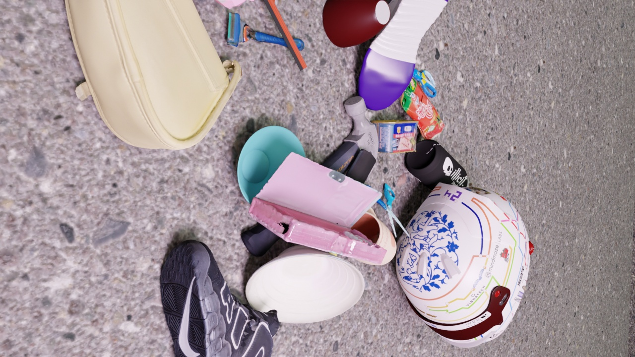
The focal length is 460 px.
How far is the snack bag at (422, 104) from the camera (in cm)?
90.6
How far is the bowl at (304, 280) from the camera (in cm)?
69.6
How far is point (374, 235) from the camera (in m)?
0.775
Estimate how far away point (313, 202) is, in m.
0.614
